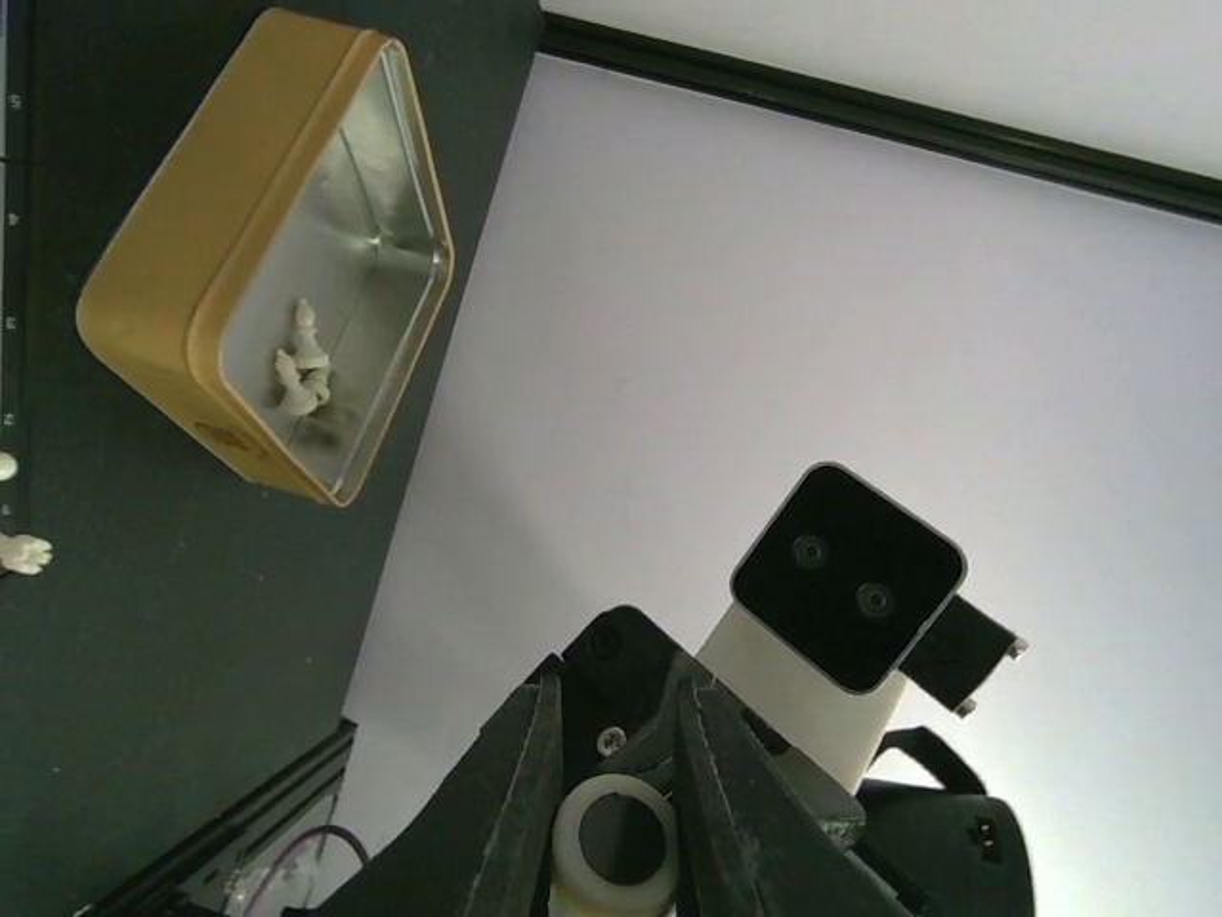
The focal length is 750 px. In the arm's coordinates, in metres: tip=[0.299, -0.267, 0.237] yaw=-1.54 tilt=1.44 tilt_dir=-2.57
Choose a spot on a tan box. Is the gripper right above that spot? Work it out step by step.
Tan box: pixel (174, 287)
Where the gripper would land: left of the picture
Gap right in the picture ≈ 0.071 m
Gap up in the picture ≈ -0.161 m
Picture right, in the arm's axes = (cos(yaw), sin(yaw)) = (cos(-1.54), sin(-1.54)) = (0.031, -1.000)
Picture up, in the arm's axes = (-sin(yaw), cos(yaw)) = (1.000, 0.031)
Move = gap right × picture right + gap up × picture up = 0.071 × (0.031, -1.000) + (-0.161) × (1.000, 0.031) = (-0.159, -0.076) m
Target = tip + move = (0.299, -0.267) + (-0.159, -0.076) = (0.140, -0.343) m
Distance to move = √((-0.159)² + (-0.076)²) = 0.176 m
Lined up (within 0.02 m)? 0.176 ≥ 0.02, so no
